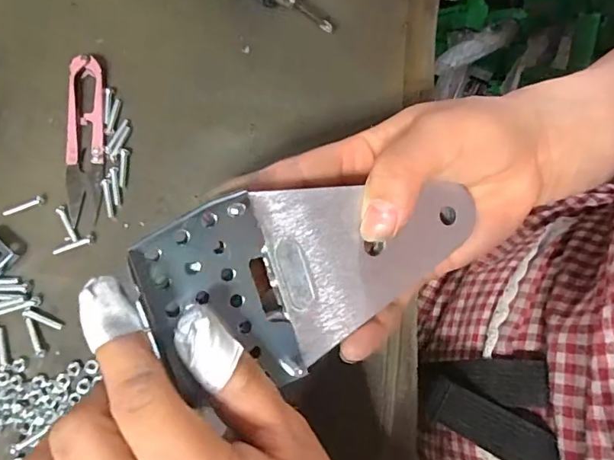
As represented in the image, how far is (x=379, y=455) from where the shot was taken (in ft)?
0.840

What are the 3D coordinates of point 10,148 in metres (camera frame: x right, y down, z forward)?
(-0.178, -0.049, 0.290)

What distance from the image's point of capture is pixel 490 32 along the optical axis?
3.006ft

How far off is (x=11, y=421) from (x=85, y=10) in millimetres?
248

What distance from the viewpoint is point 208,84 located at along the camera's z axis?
0.302m

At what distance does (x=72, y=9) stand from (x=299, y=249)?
0.249m

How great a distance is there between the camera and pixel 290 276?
17.9 cm

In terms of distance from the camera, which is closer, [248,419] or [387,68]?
[248,419]

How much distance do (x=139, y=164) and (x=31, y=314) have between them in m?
0.100

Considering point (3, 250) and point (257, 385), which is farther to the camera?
point (3, 250)

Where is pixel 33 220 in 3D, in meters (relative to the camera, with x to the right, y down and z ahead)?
(-0.155, -0.005, 0.275)

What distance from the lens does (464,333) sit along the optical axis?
0.317 m

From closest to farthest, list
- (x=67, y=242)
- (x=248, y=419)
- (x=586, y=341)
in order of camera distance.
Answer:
(x=248, y=419) → (x=586, y=341) → (x=67, y=242)

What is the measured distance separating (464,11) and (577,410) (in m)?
0.893

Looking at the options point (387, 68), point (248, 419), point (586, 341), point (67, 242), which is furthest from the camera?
point (387, 68)

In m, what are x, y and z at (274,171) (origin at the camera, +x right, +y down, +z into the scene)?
(-0.013, -0.023, 0.192)

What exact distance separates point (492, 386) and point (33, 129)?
0.310 metres

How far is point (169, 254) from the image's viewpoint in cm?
16.3

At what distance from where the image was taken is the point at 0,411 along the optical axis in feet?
0.815

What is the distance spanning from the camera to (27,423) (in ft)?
0.811

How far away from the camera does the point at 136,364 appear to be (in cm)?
14.0

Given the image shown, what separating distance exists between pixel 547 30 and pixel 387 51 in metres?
0.727
